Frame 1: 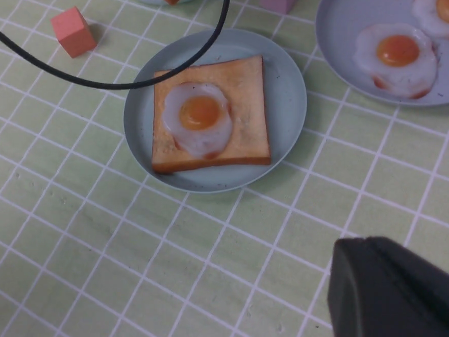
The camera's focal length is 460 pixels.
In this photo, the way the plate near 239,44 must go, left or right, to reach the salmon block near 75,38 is left.
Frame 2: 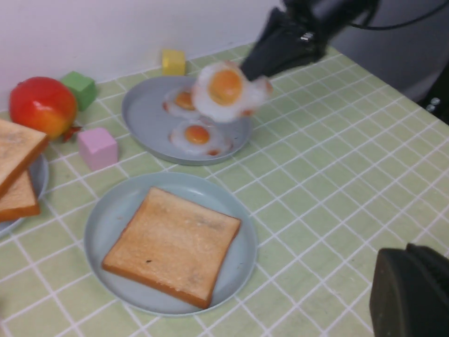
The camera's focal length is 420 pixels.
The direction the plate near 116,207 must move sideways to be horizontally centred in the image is right.
